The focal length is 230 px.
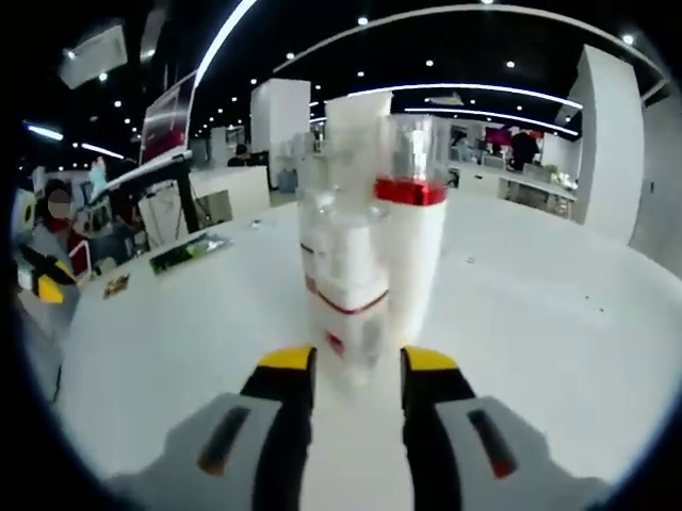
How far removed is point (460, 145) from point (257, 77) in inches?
172.87

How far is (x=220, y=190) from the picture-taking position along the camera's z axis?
1587 mm

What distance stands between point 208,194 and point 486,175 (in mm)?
2445

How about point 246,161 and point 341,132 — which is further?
point 246,161

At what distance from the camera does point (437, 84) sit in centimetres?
357.5

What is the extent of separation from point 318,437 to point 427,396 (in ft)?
0.289

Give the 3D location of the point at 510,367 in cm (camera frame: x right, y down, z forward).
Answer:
(12.8, 9.8, 13.2)

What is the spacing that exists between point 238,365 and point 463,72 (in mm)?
4971

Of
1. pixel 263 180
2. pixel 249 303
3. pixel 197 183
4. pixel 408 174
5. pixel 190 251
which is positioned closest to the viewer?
pixel 408 174

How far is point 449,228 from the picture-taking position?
0.408 meters

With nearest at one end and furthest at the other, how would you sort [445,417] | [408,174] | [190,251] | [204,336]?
[445,417] → [408,174] → [204,336] → [190,251]

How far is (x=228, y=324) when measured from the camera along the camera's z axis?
0.185 metres

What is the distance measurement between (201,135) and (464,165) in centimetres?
545.9

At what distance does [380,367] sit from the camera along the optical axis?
151mm

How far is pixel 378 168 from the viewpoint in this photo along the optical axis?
0.135 metres

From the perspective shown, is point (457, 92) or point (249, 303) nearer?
point (249, 303)

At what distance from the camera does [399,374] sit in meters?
0.145

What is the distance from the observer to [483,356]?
0.490 feet

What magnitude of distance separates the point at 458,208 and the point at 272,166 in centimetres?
431.2

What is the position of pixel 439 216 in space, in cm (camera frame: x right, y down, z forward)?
(4.7, -1.8, 11.8)

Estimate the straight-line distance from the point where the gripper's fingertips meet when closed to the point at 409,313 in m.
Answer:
0.032

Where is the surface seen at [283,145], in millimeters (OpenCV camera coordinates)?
(-1469, -2122, 4044)

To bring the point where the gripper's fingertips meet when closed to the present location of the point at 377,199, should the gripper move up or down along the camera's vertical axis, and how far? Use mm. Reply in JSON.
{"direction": "up", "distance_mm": 84}

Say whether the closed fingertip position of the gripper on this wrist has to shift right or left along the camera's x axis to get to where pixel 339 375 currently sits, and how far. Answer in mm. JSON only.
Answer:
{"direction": "left", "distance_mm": 24}

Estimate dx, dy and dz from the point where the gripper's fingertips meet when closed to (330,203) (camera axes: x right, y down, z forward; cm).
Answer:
(-2.6, -8.2, 0.2)

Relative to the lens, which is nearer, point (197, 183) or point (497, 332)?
point (497, 332)

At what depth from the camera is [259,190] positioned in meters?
1.853
